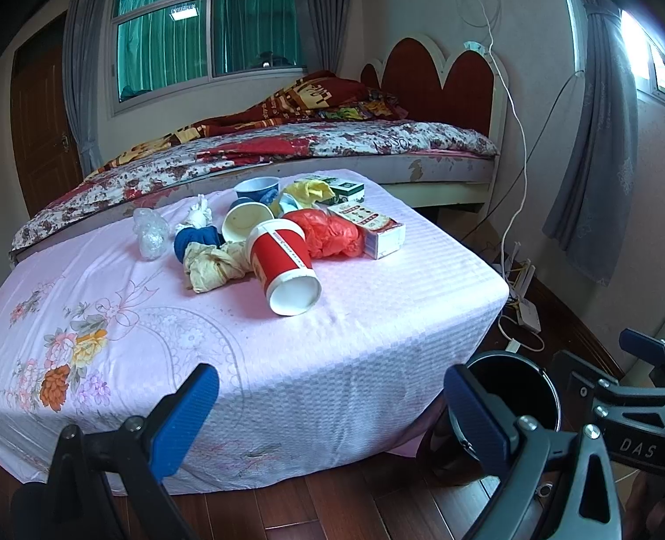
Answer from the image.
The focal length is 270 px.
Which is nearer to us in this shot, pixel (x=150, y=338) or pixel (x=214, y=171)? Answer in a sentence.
When pixel (x=150, y=338) and pixel (x=214, y=171) are compared by distance to the camera, the closer is pixel (x=150, y=338).
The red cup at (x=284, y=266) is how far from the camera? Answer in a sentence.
Seen from the camera, the red cup at (x=284, y=266) lies at a depth of 234mm.
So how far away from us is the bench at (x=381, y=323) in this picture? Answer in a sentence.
Along the camera's viewing axis, the bench at (x=381, y=323) is 246mm out.
